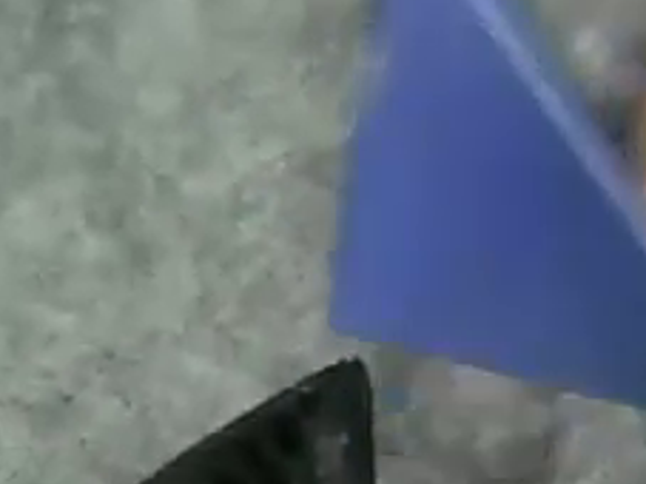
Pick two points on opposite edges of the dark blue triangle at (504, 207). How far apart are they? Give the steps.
Actual size: about 3.7 cm
Endpoints: (330, 322), (608, 139)
Size in pixels = sqrt((608 - 330)^2 + (322 - 139)^2) = 333 px
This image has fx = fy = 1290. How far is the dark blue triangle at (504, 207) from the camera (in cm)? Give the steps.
Distance from the camera = focal length * actual size / size in pixels = 1290 * 3.7 / 333 = 14.3 cm
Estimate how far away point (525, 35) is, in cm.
13.1
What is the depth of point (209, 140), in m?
0.13
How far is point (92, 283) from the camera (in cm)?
13.7
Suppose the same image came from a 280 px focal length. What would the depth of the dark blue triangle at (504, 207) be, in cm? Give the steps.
Distance from the camera = focal length * actual size / size in pixels = 280 * 3.7 / 333 = 3.1 cm
